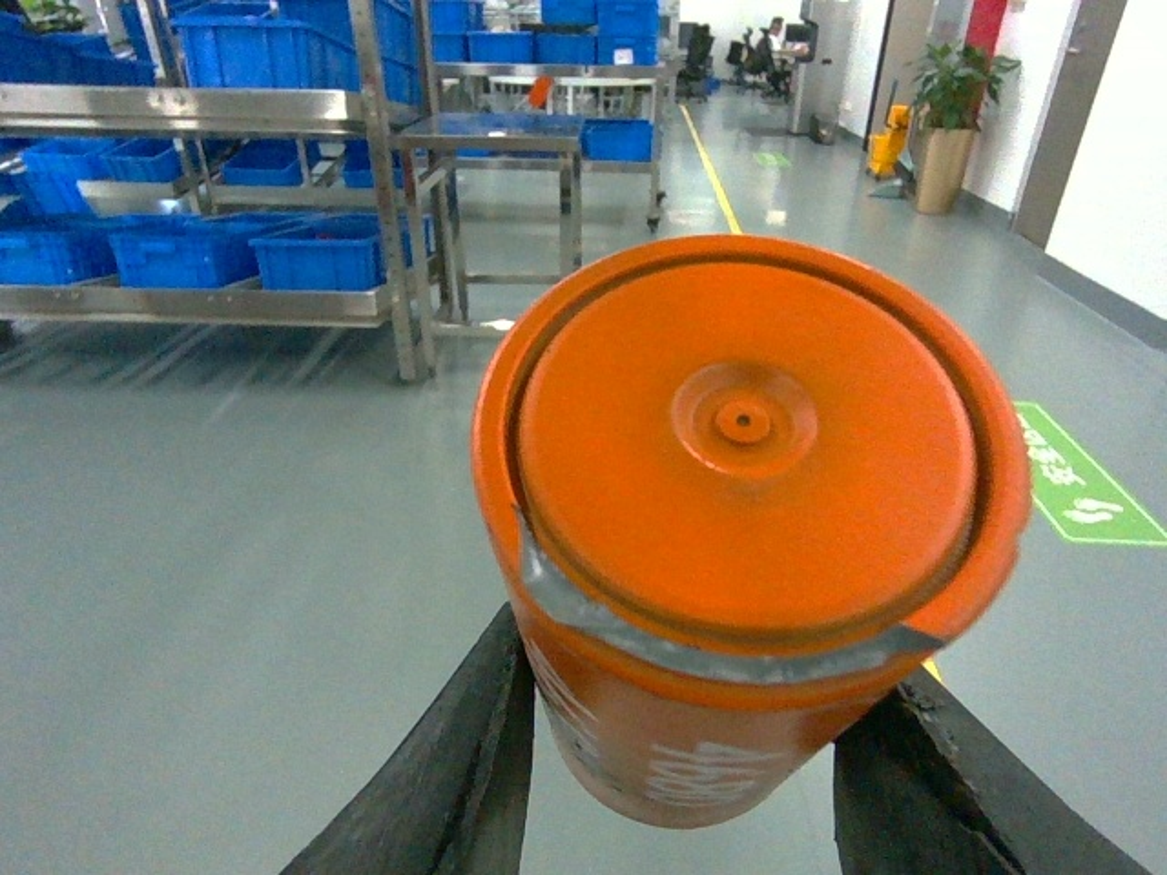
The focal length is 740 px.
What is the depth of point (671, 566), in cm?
6.2
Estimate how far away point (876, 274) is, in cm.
6.8
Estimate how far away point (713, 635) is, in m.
0.061
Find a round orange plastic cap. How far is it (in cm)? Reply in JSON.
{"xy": [748, 454], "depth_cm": 6.5}
